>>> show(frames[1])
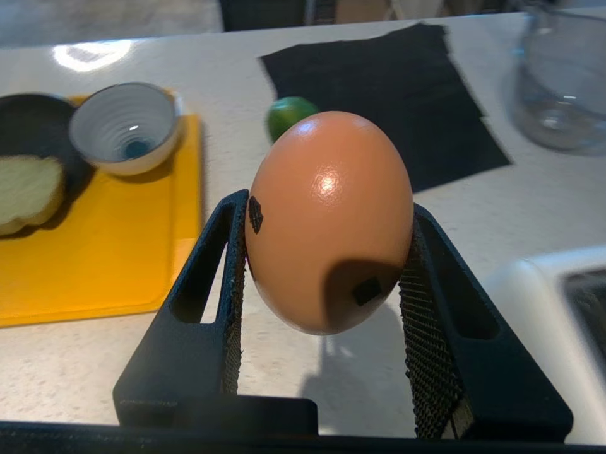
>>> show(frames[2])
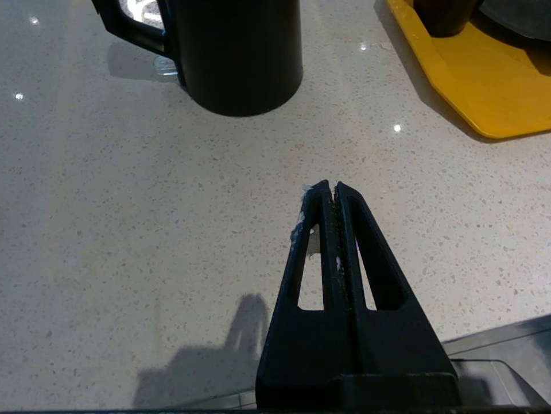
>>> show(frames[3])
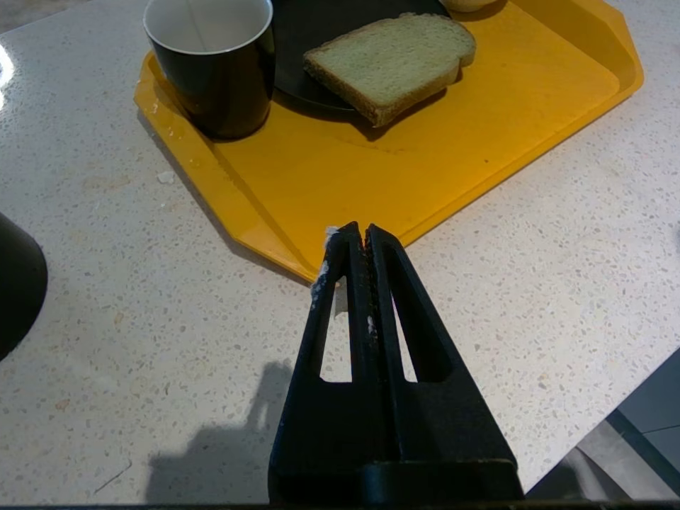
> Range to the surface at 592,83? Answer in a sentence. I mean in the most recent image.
In camera coordinates, the surface at 592,83 has a depth of 17.4 inches.
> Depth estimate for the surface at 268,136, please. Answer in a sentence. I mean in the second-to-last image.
The surface at 268,136 appears at a camera distance of 15.0 inches.
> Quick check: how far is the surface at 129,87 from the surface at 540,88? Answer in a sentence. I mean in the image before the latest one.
The vector from the surface at 129,87 to the surface at 540,88 has a length of 17.9 inches.
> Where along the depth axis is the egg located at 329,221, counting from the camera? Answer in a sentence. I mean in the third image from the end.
Along the camera's viewing axis, the egg located at 329,221 is 3.3 inches out.
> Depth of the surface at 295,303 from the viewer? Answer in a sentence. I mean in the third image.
The camera is separated from the surface at 295,303 by 12.7 inches.
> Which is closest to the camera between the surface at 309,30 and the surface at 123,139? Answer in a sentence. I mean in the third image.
From the camera's viewpoint, the closer of the surface at 309,30 and the surface at 123,139 is the surface at 123,139.
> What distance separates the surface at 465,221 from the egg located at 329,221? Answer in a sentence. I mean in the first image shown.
Between the surface at 465,221 and the egg located at 329,221, the distance is 16.3 inches.
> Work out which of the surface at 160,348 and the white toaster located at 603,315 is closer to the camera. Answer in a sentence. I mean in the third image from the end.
From the camera's viewpoint, the closer of the surface at 160,348 and the white toaster located at 603,315 is the surface at 160,348.
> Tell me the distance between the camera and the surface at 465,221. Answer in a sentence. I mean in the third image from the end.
The surface at 465,221 has a depth from the camera of 18.0 inches.
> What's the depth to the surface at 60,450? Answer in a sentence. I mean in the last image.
The camera is separated from the surface at 60,450 by 10.5 inches.
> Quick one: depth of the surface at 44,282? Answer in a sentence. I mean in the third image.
Measured from the camera, the surface at 44,282 is 12.4 inches away.
